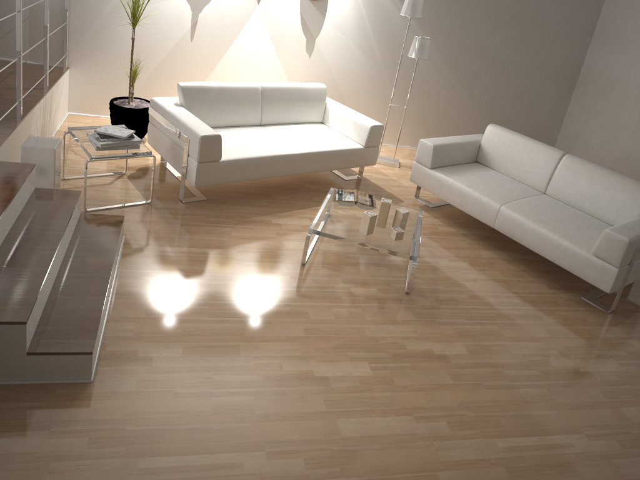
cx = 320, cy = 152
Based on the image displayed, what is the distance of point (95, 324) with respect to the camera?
2425mm

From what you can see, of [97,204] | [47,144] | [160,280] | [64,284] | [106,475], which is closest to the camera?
[106,475]

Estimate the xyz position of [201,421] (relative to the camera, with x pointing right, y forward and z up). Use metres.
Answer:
(-0.48, 2.23, -1.10)

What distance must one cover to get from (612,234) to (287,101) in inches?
107

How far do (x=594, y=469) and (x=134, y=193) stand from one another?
3192 millimetres

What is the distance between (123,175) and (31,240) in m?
1.58

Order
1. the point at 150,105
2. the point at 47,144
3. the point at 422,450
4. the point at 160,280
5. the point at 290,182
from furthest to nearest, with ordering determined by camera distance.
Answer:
the point at 290,182 > the point at 150,105 > the point at 47,144 > the point at 160,280 > the point at 422,450

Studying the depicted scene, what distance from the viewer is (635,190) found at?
3.91 metres

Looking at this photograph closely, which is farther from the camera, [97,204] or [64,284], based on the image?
[97,204]

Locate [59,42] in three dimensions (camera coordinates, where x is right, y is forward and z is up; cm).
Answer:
(-241, 504, 102)

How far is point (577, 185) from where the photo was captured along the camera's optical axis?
13.7 feet

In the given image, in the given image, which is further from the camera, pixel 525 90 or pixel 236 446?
pixel 525 90

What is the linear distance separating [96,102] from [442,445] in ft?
14.4

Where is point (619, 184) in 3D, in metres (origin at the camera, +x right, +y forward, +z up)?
(2.18, 3.99, -0.24)

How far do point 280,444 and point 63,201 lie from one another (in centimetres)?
181

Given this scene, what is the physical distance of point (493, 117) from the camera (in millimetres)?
6334

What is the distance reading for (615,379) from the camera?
297cm

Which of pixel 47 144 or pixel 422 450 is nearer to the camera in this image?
pixel 422 450

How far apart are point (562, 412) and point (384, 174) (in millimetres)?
2894

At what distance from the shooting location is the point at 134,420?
218 cm

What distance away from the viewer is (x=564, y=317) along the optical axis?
136 inches

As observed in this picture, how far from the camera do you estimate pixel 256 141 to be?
14.1ft

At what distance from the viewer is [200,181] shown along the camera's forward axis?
383 cm
